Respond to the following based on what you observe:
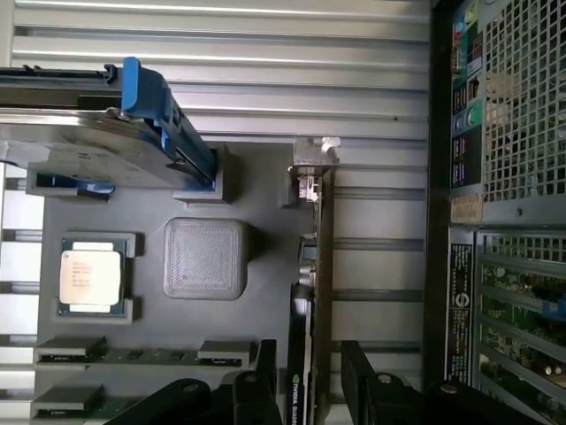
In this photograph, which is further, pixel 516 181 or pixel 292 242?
pixel 292 242

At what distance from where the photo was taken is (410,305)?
10.52 inches

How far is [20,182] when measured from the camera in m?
0.266

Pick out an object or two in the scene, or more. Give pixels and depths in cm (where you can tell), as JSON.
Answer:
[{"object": "computer case", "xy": [514, 115], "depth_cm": 18.9}, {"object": "hard drive", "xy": [88, 150], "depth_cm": 15.0}, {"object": "gpu", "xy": [322, 249]}, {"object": "tray", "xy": [256, 292], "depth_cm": 25.8}]

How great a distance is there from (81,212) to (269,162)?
5.69 inches

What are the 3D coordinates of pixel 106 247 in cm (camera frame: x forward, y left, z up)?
(24.4, 12.4, -2.2)

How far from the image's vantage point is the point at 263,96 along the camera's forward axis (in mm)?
273

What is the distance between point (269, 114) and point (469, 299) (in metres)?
0.203

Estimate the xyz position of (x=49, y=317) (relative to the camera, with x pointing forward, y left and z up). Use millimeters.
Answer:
(252, 171, -74)

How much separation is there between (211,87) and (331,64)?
0.315 ft

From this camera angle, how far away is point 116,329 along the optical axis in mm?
253

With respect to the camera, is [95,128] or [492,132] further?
[492,132]

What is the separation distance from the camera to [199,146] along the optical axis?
184mm

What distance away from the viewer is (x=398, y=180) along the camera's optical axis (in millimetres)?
271

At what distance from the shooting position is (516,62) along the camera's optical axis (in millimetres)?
188

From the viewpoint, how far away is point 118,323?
0.802 ft

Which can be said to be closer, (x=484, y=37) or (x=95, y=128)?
(x=95, y=128)
